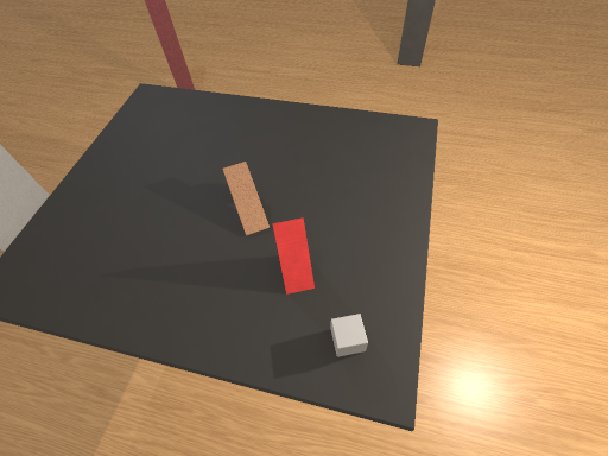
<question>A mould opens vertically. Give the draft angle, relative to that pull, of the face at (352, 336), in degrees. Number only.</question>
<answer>90</answer>
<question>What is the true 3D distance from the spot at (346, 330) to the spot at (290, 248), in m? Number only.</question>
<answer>0.196</answer>
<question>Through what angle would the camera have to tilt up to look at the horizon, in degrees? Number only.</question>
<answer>56</answer>
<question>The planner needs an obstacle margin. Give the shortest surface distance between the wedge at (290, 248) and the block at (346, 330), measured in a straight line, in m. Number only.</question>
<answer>0.096</answer>
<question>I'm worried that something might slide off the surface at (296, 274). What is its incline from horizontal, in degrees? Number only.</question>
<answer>57</answer>
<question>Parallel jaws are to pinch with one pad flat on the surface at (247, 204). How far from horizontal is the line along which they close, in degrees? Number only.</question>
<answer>64</answer>
